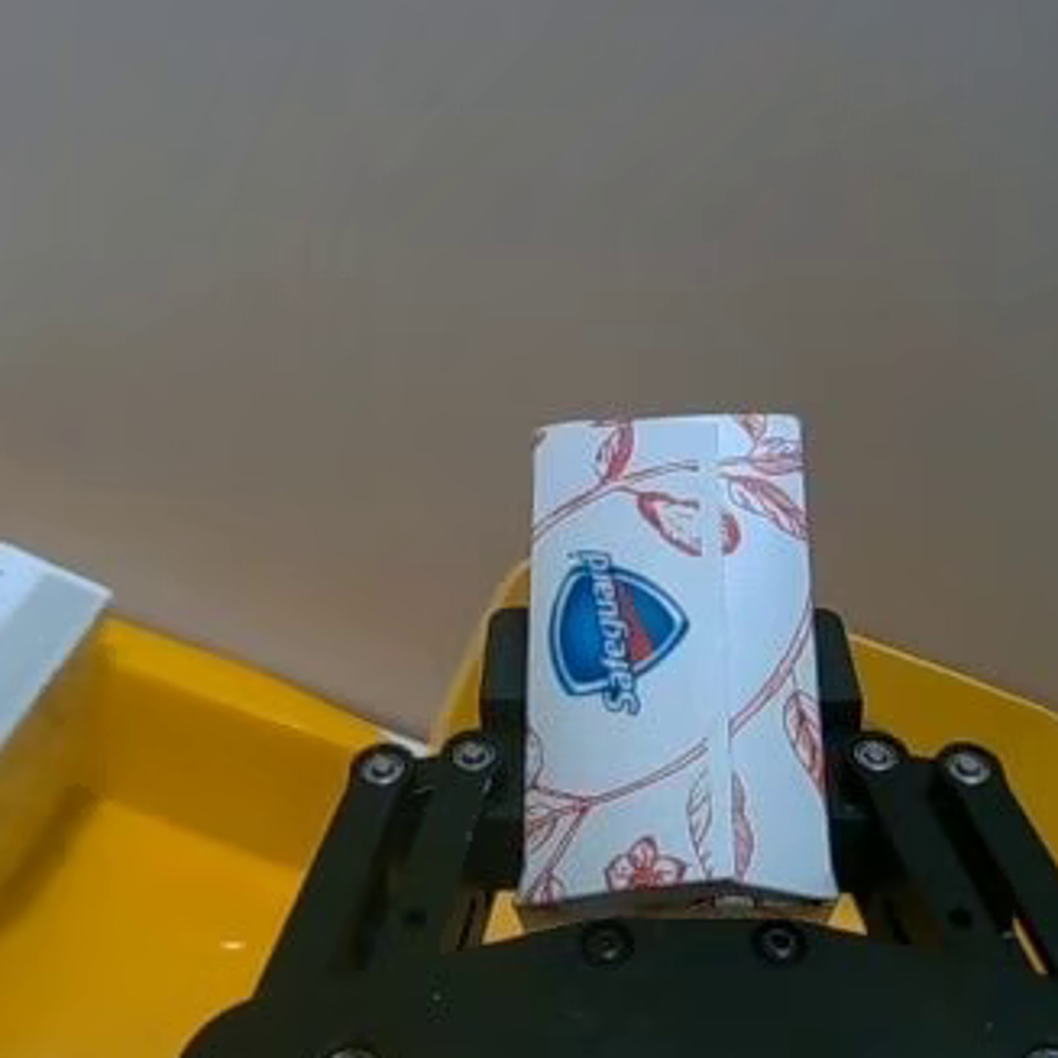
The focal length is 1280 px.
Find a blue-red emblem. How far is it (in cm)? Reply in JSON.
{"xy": [603, 632], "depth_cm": 15.0}
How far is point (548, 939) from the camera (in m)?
0.123
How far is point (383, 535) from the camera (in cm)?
40.9
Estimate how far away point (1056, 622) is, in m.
0.374
